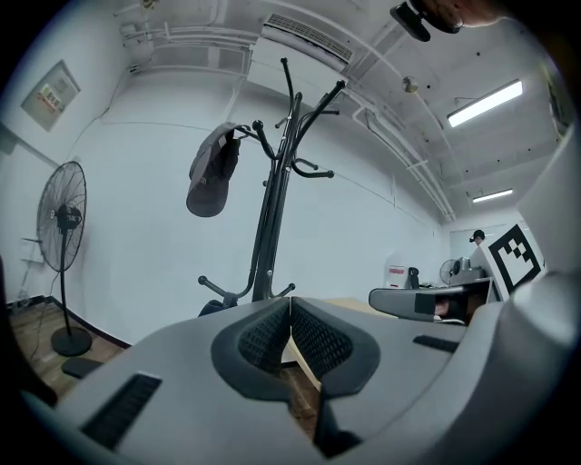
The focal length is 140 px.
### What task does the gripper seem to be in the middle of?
It may be taking a cap off a coat rack or have just hung it there.

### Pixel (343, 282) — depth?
1.50 m

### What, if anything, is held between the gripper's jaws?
The gripper isn't holding anything.

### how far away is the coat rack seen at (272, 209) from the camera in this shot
0.31 m

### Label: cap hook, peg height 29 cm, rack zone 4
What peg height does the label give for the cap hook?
The label gives a peg height of 29 cm.

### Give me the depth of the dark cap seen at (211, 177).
0.37 m

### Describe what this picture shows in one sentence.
A fisheye view over a gripper shows a black coat rack with a cap hanging on it in a white-walled room, with a standing fan to the left and a desk area to the right.

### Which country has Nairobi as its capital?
Kenya

